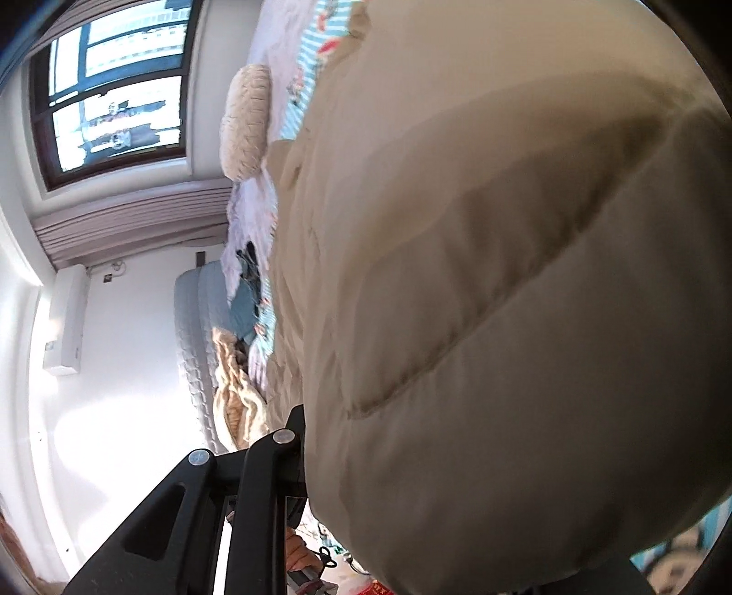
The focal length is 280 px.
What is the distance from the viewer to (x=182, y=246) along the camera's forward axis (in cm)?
209.6

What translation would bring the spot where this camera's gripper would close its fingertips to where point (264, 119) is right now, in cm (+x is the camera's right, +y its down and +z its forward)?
(-22.9, -50.3, 40.6)

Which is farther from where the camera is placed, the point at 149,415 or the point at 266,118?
the point at 149,415

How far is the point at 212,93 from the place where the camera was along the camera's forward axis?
1175mm

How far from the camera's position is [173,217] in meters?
1.728

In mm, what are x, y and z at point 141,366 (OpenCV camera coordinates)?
(-1544, 379, 1532)

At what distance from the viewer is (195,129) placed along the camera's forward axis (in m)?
1.340

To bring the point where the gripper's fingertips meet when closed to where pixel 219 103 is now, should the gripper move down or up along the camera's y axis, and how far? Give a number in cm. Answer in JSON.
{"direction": "up", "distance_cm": 137.5}

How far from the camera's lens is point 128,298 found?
1.695 meters

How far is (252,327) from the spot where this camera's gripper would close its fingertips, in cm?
117.3

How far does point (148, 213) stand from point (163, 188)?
22.8 cm

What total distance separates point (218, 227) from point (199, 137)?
86.5 centimetres

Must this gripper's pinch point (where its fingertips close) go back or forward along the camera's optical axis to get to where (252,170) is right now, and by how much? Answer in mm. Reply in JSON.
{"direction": "forward", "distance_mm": 532}

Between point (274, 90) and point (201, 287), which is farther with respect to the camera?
point (201, 287)

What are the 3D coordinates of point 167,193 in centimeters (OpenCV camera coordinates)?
(-137.3, -85.3, 154.2)

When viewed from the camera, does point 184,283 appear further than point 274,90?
Yes

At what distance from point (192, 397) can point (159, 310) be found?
34.51 inches

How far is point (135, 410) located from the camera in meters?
1.376

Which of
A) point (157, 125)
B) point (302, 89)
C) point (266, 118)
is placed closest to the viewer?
point (302, 89)

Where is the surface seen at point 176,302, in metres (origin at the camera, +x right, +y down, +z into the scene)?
(-1.248, -0.073, 1.636)

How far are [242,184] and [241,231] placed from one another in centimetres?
26.0

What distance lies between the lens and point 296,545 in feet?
0.975

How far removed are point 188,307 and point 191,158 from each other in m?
1.063

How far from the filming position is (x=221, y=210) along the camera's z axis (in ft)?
6.177

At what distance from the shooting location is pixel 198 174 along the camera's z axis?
5.415 ft

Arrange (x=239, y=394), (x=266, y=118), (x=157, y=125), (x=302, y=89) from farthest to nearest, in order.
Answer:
1. (x=157, y=125)
2. (x=239, y=394)
3. (x=266, y=118)
4. (x=302, y=89)

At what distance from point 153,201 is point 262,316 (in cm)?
162.1
